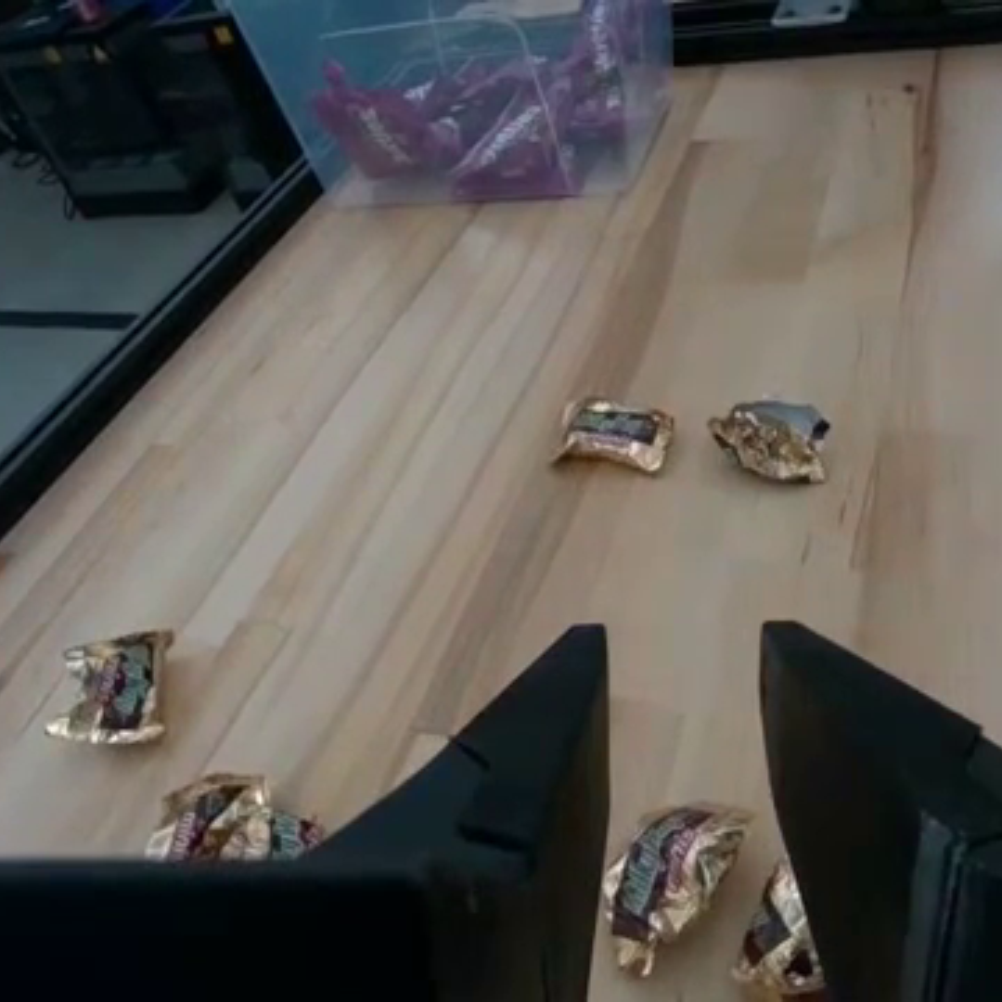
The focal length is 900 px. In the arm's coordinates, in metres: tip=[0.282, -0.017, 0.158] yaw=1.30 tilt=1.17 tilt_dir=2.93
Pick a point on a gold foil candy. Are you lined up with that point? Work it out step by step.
Gold foil candy: at (661, 878)
Spot straight below the gripper: below the image
Gap right in the image ≈ -0.012 m
Gap up in the image ≈ 0.038 m
Image right, in the arm's axes = (cos(yaw), sin(yaw)) = (cos(1.30), sin(1.30)) = (0.267, 0.964)
Image up, in the arm's axes = (-sin(yaw), cos(yaw)) = (-0.964, 0.267)
Move = gap right × image right + gap up × image up = -0.012 × (0.267, 0.964) + 0.038 × (-0.964, 0.267) = (-0.040, -0.001) m
Target = tip + move = (0.282, -0.017) + (-0.040, -0.001) = (0.242, -0.018) m
Distance to move = √((-0.040)² + (-0.001)²) = 0.040 m
Lined up (within 0.02 m)? 0.040 ≥ 0.02, so no
